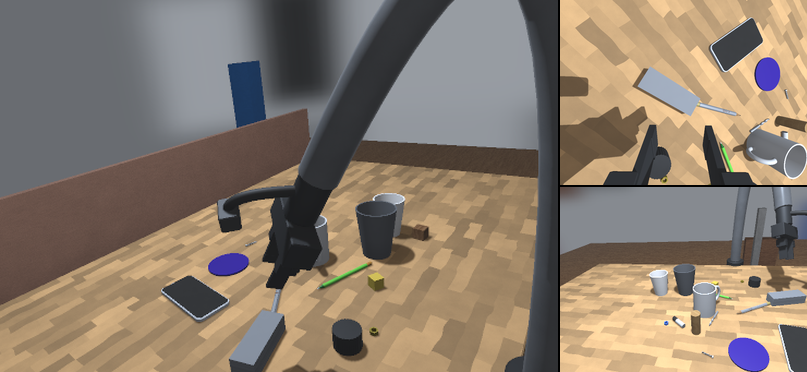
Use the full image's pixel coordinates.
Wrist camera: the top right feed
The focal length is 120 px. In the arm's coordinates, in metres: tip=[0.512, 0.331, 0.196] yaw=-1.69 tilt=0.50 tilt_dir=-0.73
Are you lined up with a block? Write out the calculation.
Block: pixel (668, 91)
Going straight down, the gripper lands at: (660, 108)
Error right in the image: about 0.012 m
Error up in the image: about 0.035 m
Image right, in the arm's axes = (cos(yaw), sin(yaw)) = (cos(-1.69), sin(-1.69)) = (-0.119, -0.993)
Image up, in the arm's axes = (-sin(yaw), cos(yaw)) = (0.993, -0.119)
Move = error right * image right + error up * image up = 0.012 * (-0.119, -0.993) + 0.035 * (0.993, -0.119) = (0.033, -0.016) m
Target = tip + move = (0.512, 0.331) + (0.033, -0.016) = (0.545, 0.315) m
Length of the move = sqrt(0.033^2 + (-0.016)^2) = 0.037 m
Lined up (within 0.02 m)? 0.037 >= 0.02, so no
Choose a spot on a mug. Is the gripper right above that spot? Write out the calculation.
Mug: pixel (777, 153)
Going straight down, the gripper lands at: (660, 108)
Error right in the image: about 0.234 m
Error up in the image: about -0.092 m
Image right, in the arm's axes = (cos(yaw), sin(yaw)) = (cos(-1.69), sin(-1.69)) = (-0.119, -0.993)
Image up, in the arm's axes = (-sin(yaw), cos(yaw)) = (0.993, -0.119)
Move = error right * image right + error up * image up = 0.234 * (-0.119, -0.993) + (-0.092) * (0.993, -0.119) = (-0.119, -0.221) m
Target = tip + move = (0.512, 0.331) + (-0.119, -0.221) = (0.393, 0.110) m
Length of the move = sqrt((-0.119)^2 + (-0.221)^2) = 0.251 m
Lined up (within 0.02 m)? 0.251 >= 0.02, so no
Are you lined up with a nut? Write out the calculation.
Nut: pixel (665, 180)
Going straight down, the gripper lands at: (660, 108)
Error right in the image: about 0.010 m
Error up in the image: about -0.154 m
Image right, in the arm's axes = (cos(yaw), sin(yaw)) = (cos(-1.69), sin(-1.69)) = (-0.119, -0.993)
Image up, in the arm's axes = (-sin(yaw), cos(yaw)) = (0.993, -0.119)
Move = error right * image right + error up * image up = 0.010 * (-0.119, -0.993) + (-0.154) * (0.993, -0.119) = (-0.154, 0.008) m
Target = tip + move = (0.512, 0.331) + (-0.154, 0.008) = (0.358, 0.339) m
Length of the move = sqrt((-0.154)^2 + 0.008^2) = 0.154 m
Lined up (within 0.02 m)? 0.154 >= 0.02, so no
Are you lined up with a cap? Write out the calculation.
Cap: pixel (660, 164)
Going straight down, the gripper lands at: (660, 108)
Error right in the image: about -0.002 m
Error up in the image: about -0.098 m
Image right, in the arm's axes = (cos(yaw), sin(yaw)) = (cos(-1.69), sin(-1.69)) = (-0.119, -0.993)
Image up, in the arm's axes = (-sin(yaw), cos(yaw)) = (0.993, -0.119)
Move = error right * image right + error up * image up = -0.002 * (-0.119, -0.993) + (-0.098) * (0.993, -0.119) = (-0.097, 0.014) m
Target = tip + move = (0.512, 0.331) + (-0.097, 0.014) = (0.415, 0.345) m
Length of the move = sqrt((-0.097)^2 + 0.014^2) = 0.098 m
Lined up (within 0.02 m)? 0.098 >= 0.02, so no
